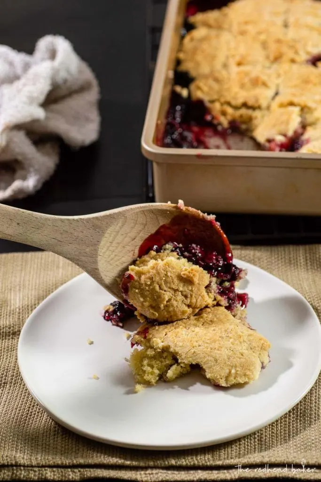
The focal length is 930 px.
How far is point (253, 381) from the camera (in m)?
0.58
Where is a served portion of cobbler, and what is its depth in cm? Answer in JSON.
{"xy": [189, 306], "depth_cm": 60.1}
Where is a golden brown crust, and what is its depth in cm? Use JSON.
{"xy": [200, 349], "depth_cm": 57.8}
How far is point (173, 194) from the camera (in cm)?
74.9
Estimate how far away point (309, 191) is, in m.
0.73
